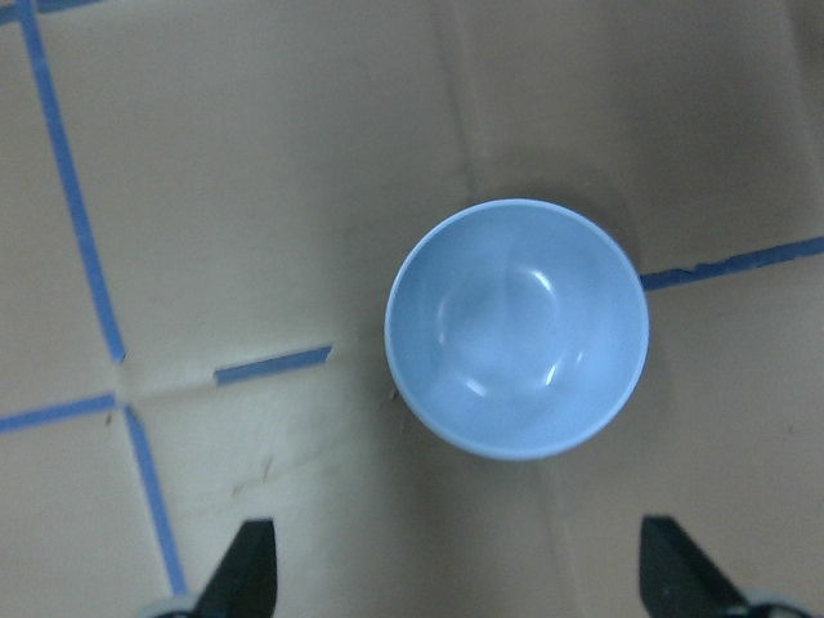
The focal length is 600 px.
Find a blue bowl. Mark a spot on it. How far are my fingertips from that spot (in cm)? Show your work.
Where the fingertips would meet: pixel (461, 525), depth ~ 16.0 cm
Blue bowl: pixel (516, 328), depth ~ 35.1 cm
Ahead = object depth - fingertip depth = 35.1 - 16.0 = 19.1 cm
Right of the fingertips ~ 4.7 cm
Down from the fingertips ~ -4.6 cm
Straight-line distance = sqrt(ahead**2 + right**2 + down**2) = sqrt(19.1**2 + 4.7**2 + (-4.6)**2) = 20.2 cm
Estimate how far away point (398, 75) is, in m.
0.35
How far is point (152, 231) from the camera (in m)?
0.36
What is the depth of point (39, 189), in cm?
35.6
